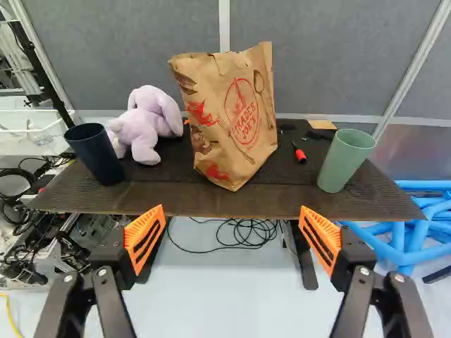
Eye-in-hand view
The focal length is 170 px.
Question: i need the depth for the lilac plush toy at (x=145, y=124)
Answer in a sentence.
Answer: From where the picture was taken, the lilac plush toy at (x=145, y=124) is about 57.1 cm away.

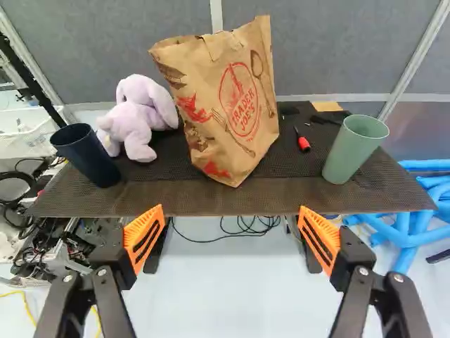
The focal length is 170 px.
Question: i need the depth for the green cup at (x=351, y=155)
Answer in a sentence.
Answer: From where the picture was taken, the green cup at (x=351, y=155) is about 39.2 cm away.

